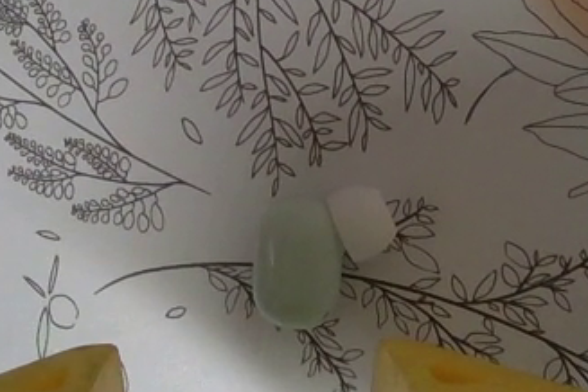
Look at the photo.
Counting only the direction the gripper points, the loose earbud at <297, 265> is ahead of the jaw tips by 3.0 centimetres.
